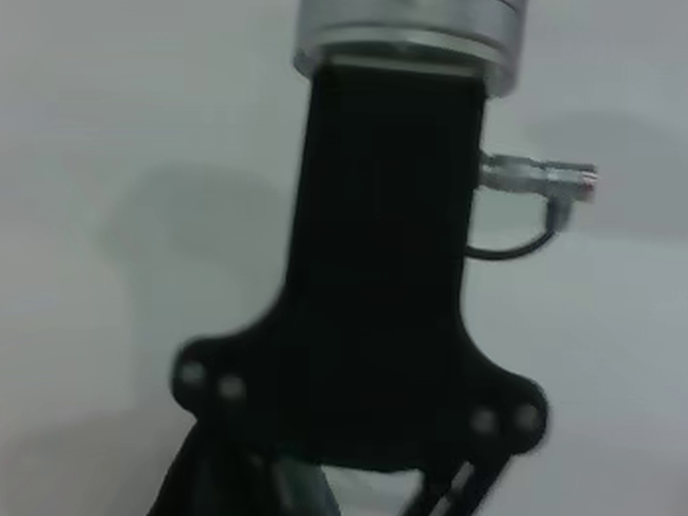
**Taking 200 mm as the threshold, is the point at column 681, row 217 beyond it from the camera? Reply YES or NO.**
YES

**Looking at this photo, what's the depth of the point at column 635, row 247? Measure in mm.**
about 528 mm

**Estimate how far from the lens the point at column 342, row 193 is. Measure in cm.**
about 28.4 cm

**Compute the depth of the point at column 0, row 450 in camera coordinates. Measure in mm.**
about 380 mm

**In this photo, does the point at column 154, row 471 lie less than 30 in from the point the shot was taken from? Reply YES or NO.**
YES

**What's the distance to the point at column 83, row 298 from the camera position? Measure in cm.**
about 45.4 cm

